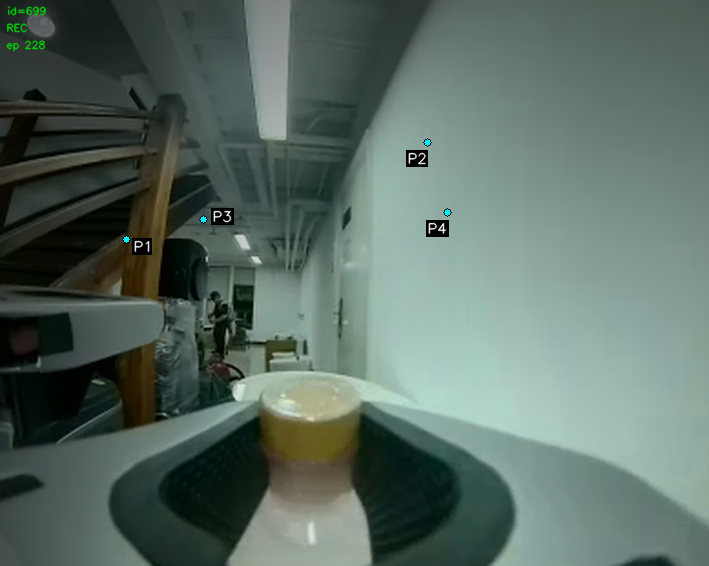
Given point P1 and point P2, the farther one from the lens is point P1.
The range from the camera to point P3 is 270.7 centimeters.
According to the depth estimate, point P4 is 65.6 centimeters from the camera.
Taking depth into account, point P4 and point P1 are 129.1 centimeters apart.
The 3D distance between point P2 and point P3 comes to 274.7 centimeters.
